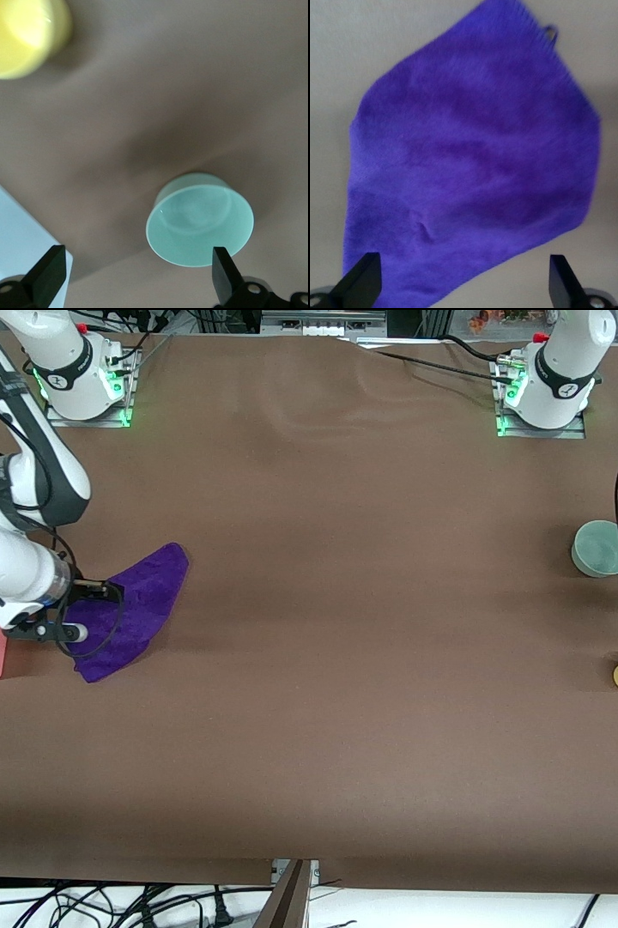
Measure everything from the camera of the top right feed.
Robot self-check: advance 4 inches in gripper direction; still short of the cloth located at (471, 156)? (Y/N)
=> N
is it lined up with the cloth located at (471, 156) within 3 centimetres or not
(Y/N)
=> N
